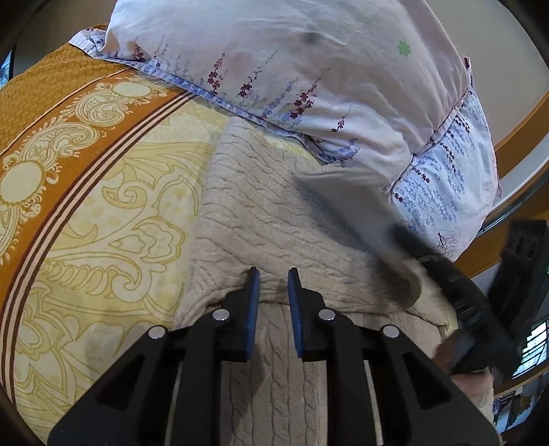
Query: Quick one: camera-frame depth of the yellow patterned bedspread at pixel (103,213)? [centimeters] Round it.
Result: That's 9 cm.
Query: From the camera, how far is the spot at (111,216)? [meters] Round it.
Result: About 0.10 m from the camera.
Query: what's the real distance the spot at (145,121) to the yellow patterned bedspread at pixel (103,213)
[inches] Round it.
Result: I get 4 in.
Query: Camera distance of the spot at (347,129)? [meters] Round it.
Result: 0.23 m or so.
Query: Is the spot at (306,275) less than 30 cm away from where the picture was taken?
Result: Yes.
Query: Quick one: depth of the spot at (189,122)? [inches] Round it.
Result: Approximately 7 in.
